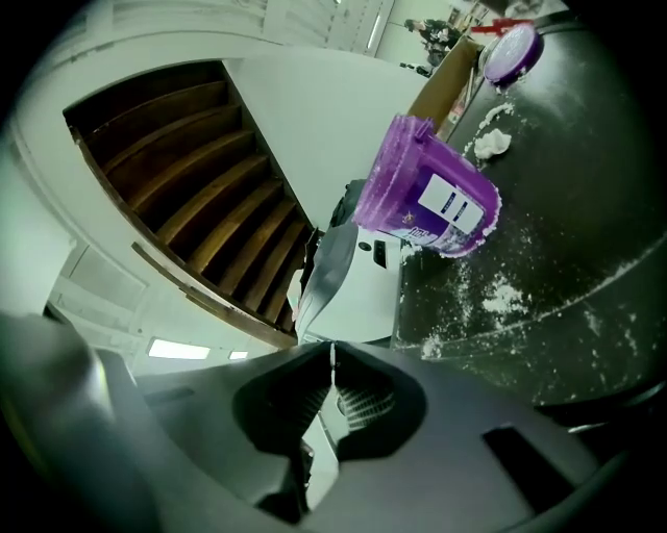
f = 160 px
the spot at column 255, row 276 distance from lens (centimetres): 135.7
measured distance the spot at column 370, row 319 to the spot at column 400, row 299 (centimetres): 19.5
closer to camera (the spot at column 459, row 141 vs the spot at column 370, row 319): spot at column 459, row 141
